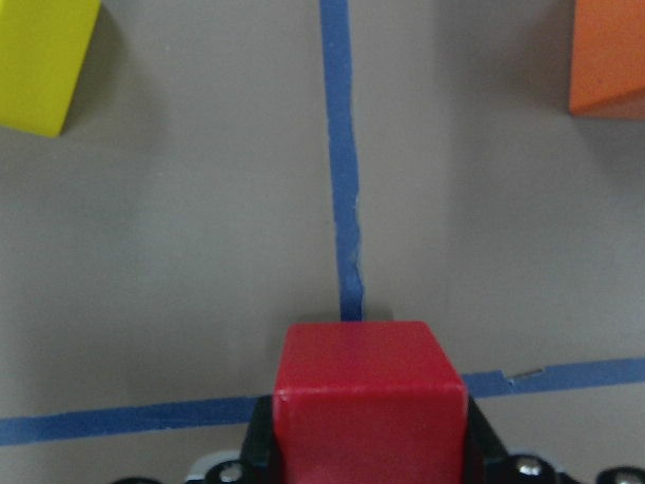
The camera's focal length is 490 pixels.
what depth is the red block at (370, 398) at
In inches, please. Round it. 5
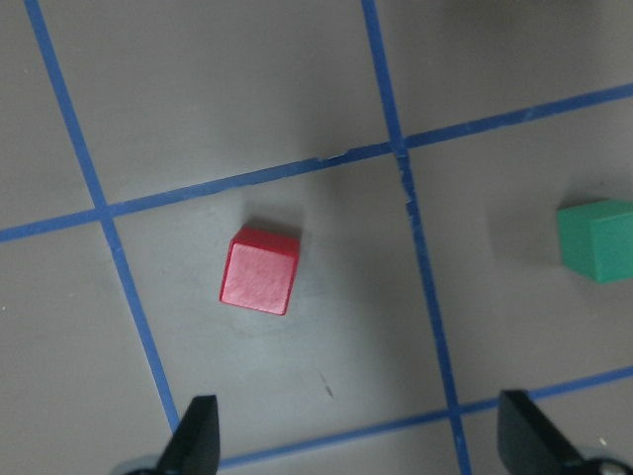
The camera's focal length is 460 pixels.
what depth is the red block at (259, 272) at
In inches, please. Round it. 11
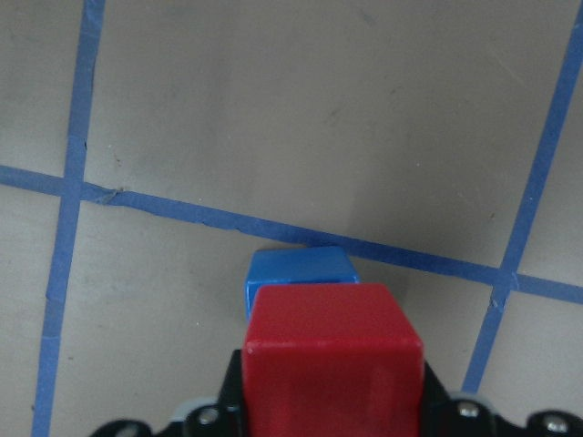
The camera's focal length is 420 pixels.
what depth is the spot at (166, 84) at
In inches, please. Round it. 8
